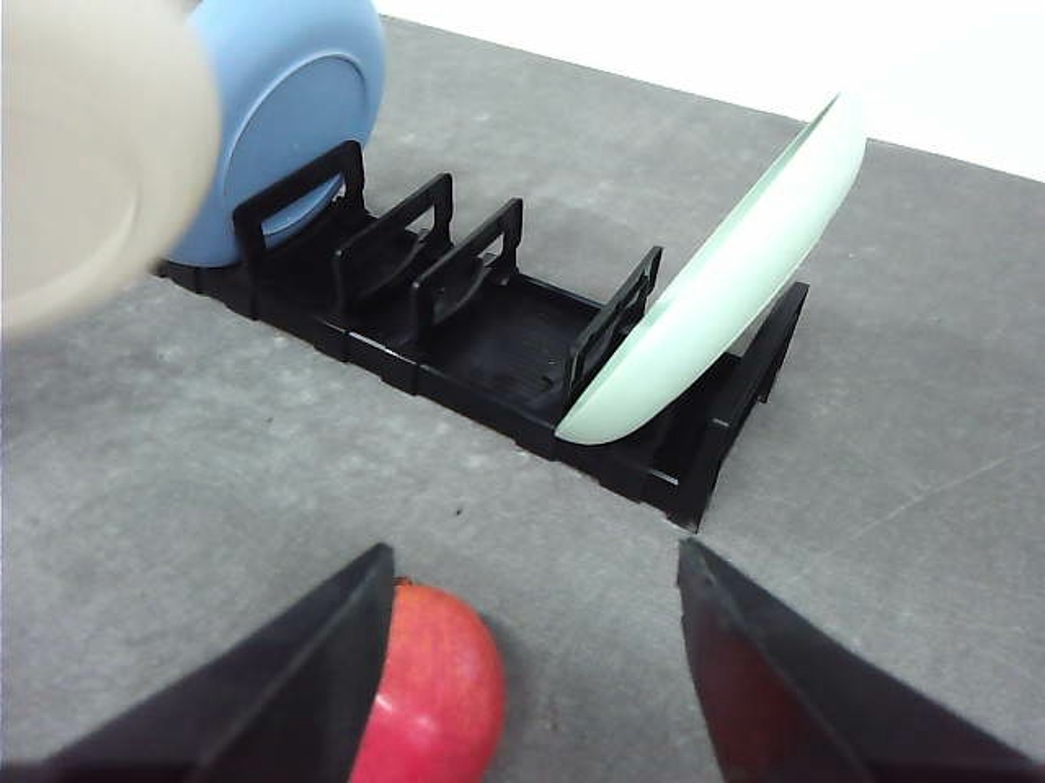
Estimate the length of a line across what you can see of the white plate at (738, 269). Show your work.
True size ≈ 15.8 cm
Edge pixels: (595, 443), (859, 126)
Size in pixels = √((859 − 595)² + (443 − 126)²) = 413 px
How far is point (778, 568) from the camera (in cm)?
35.3
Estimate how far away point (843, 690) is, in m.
0.08
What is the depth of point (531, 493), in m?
0.38
